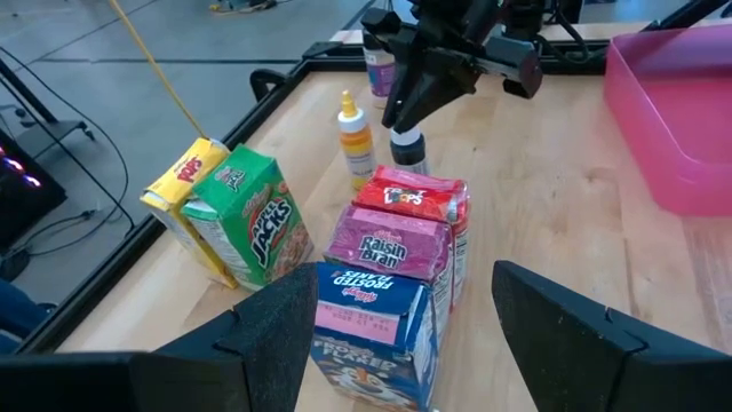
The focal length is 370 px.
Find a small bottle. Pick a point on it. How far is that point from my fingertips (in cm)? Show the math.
Where the fingertips would meet: pixel (403, 274), depth ≈ 11.0 cm
Small bottle: pixel (407, 142), depth ≈ 34.8 cm
Forward = object depth − fingertip depth = 34.8 − 11.0 = 23.8 cm
Right of the fingertips ≈ 2.6 cm
Down from the fingertips ≈ -8.2 cm
Straight-line distance = √(forward² + right² + down²) = √(23.8² + 2.6² + (-8.2)²) = 25.3 cm
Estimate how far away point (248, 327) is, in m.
0.07
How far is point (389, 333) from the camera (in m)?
0.18
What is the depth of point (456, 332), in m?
0.30
